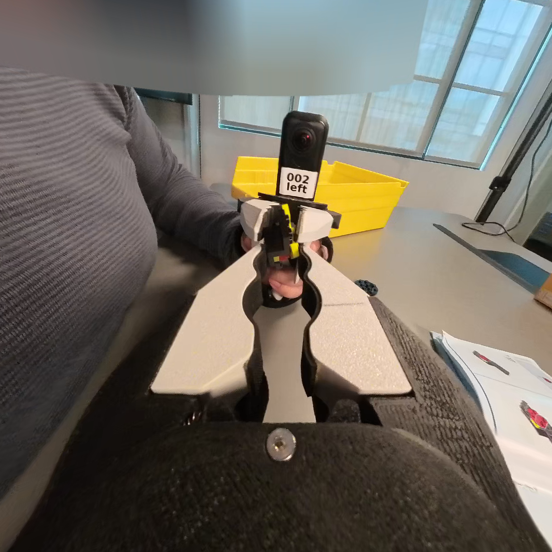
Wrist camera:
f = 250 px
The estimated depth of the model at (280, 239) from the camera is 13.7cm.
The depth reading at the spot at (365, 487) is 4.5cm.
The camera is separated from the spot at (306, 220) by 15.1cm.
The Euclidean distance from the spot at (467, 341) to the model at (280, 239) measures 26.0cm.
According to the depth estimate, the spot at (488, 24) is 215.8cm from the camera.
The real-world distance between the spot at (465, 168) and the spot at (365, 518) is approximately 365.3cm.
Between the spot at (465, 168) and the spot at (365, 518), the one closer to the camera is the spot at (365, 518).
